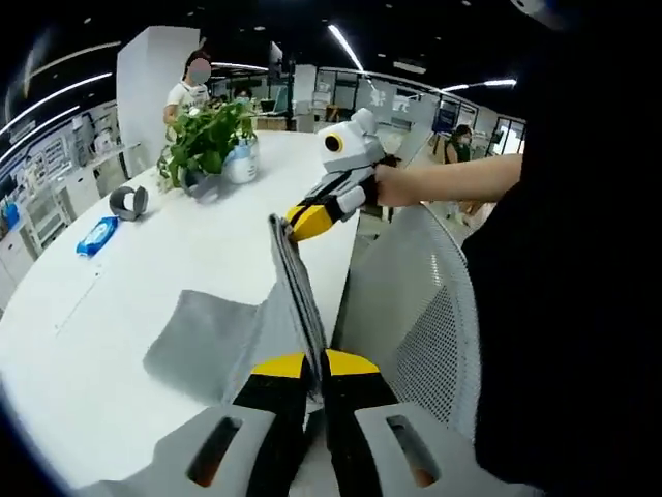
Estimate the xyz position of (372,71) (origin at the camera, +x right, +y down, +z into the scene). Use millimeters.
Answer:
(1376, -5039, 4503)

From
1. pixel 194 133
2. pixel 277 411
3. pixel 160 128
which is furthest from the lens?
pixel 160 128

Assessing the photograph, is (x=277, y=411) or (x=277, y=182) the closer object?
(x=277, y=411)

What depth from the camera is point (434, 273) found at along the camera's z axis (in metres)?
0.24

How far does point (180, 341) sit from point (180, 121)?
28.69 inches

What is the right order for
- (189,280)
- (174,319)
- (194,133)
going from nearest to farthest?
1. (174,319)
2. (189,280)
3. (194,133)

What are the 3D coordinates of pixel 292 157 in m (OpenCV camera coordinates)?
(-0.156, -0.459, 1.001)

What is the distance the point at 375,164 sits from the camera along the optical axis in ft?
0.86

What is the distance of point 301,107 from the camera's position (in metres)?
2.95

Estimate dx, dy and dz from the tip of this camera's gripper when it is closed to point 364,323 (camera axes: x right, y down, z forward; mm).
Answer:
(66, 62, 203)

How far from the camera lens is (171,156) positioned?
1.900ft

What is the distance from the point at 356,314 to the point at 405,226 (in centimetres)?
16.8

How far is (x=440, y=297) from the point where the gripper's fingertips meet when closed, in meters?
0.17

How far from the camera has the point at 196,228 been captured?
506mm

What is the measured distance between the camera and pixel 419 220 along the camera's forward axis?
311 millimetres

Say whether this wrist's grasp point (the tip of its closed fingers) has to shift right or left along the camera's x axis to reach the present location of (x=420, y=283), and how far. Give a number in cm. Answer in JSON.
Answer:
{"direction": "right", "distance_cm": 12.7}

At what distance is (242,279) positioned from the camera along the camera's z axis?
396 mm

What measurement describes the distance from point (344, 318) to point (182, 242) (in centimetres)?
41.5

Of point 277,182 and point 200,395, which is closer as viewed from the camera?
point 200,395

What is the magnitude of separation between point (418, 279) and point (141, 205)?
2.471 feet

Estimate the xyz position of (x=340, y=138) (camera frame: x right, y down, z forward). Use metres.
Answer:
(0.021, -0.142, 0.248)

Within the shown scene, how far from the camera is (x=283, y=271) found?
0.16 m

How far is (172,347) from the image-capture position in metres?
0.26

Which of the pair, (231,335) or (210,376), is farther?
(231,335)

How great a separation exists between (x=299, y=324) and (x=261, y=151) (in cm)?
115.9

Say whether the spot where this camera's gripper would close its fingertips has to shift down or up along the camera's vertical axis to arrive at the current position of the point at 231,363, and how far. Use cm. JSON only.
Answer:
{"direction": "down", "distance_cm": 11.2}

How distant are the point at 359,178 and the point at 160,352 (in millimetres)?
388
